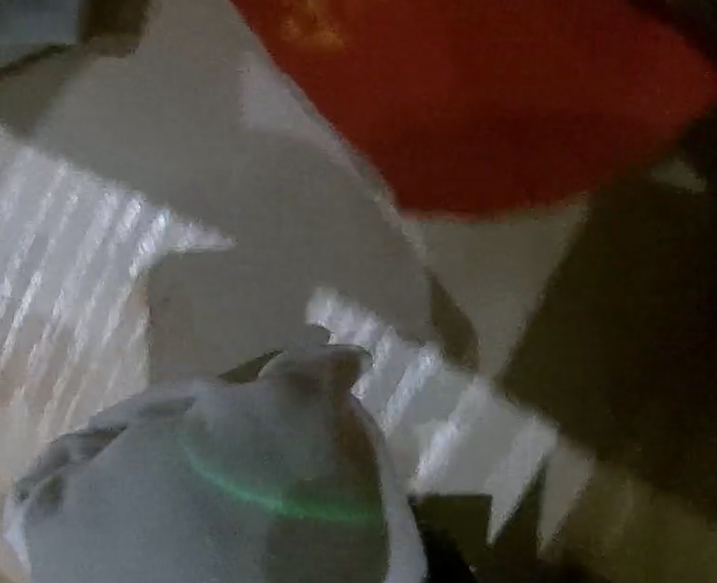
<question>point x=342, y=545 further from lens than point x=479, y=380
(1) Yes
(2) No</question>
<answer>2</answer>
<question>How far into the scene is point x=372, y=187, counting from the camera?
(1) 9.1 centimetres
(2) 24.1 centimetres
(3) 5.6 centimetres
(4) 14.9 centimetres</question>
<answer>4</answer>
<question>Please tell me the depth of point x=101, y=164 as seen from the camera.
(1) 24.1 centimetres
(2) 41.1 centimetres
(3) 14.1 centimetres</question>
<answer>3</answer>
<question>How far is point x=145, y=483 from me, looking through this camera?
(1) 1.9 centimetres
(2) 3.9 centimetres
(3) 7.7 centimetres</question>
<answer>3</answer>
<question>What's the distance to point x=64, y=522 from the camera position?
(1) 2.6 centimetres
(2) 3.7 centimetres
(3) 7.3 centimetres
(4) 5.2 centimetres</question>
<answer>3</answer>
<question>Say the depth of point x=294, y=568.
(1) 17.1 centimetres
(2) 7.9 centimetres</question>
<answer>2</answer>
